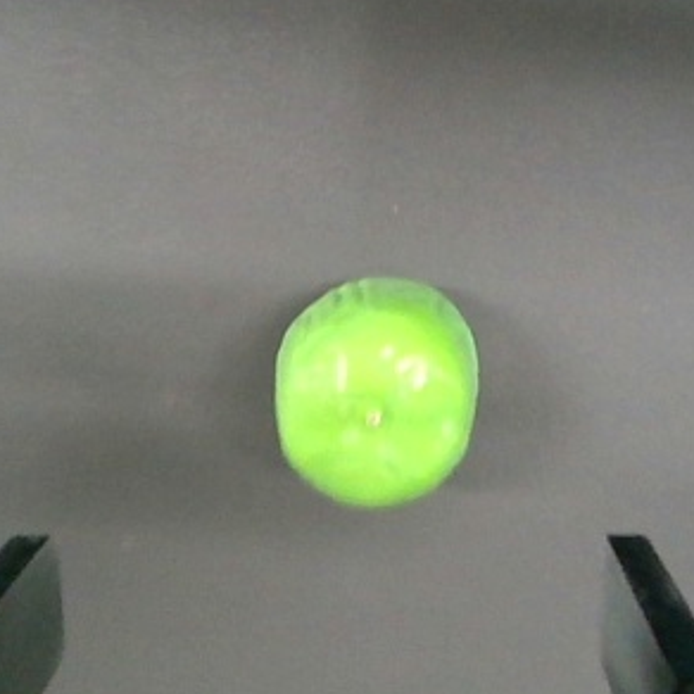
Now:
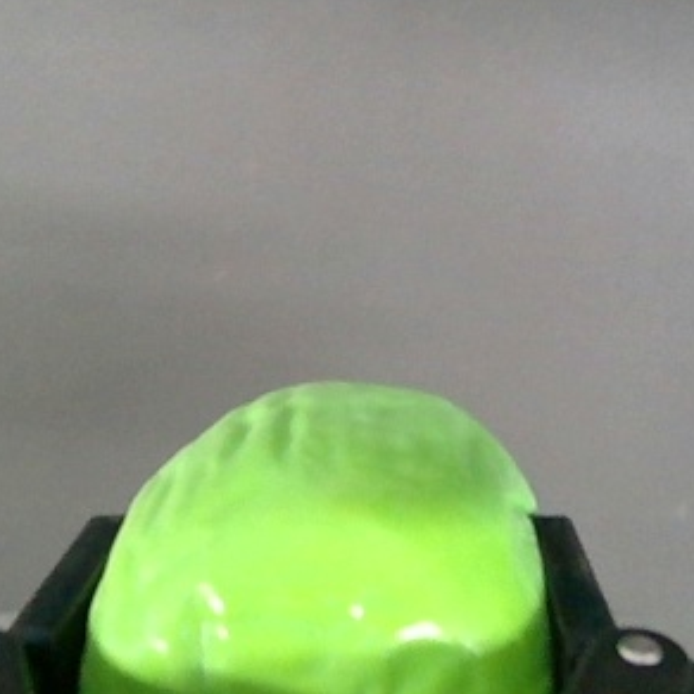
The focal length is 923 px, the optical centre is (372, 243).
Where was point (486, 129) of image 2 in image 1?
[481, 346]
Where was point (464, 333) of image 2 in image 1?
[459, 620]
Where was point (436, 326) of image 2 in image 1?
[420, 611]
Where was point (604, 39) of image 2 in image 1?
[637, 224]
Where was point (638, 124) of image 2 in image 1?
[686, 336]
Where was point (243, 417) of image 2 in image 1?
moved
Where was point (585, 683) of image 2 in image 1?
on the gripper
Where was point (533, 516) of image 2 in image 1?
on the gripper
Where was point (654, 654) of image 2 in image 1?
on the gripper
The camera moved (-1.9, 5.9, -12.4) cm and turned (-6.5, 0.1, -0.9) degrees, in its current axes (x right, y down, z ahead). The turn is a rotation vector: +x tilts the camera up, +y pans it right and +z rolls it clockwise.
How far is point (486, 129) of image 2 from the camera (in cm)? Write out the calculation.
Match in image 1: (481, 346)
Lens distortion: small
Corrected for the turn = (481, 346) rotated by (6.5, -0.1, 0.9) degrees = (478, 243)
Disparity in y = 243 - 129 = 114 px
Pixels from centre = 243 - 243 = 0 px
Depth = (focal length * move down - pixels from centre * move ahead) / disparity = (923 * 5.9 - 0 * (-12.4)) / 114 = (5445.7 - 0) / 114 = 5445.7 / 114 = 47.8 cm
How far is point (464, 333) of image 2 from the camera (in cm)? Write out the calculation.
Match in image 1: (459, 620)
Lens distortion: small
Corrected for the turn = (459, 620) rotated by (6.5, -0.1, 0.9) degrees = (449, 504)
Disparity in y = 504 - 333 = 171 px
Pixels from centre = 504 - 243 = 261 px
Depth = (focal length * move down - pixels from centre * move ahead) / disparity = (923 * 5.9 - 261 * (-12.4)) / 171 = (5445.7 - (-3236.4)) / 171 = 8682.1 / 171 = 50.8 cm
